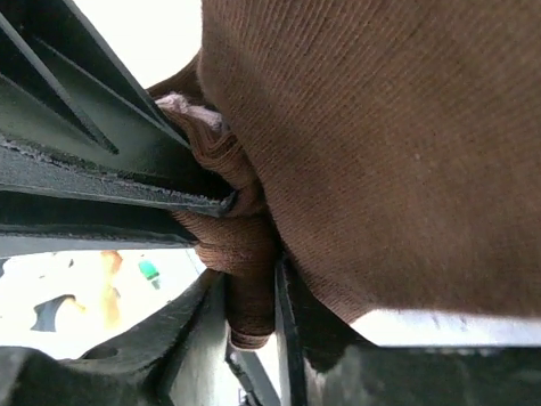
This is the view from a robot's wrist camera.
Of the surface at (181, 318) and the surface at (251, 343), the camera is farther from the surface at (251, 343).
Between the surface at (41, 238) and the surface at (328, 96), the one that lies farther from the camera is the surface at (41, 238).
Of the surface at (496, 161) and the surface at (32, 72), the one nearer the lens is the surface at (496, 161).
Along the camera's viewing axis, the surface at (370, 274) is 0.107 metres out.
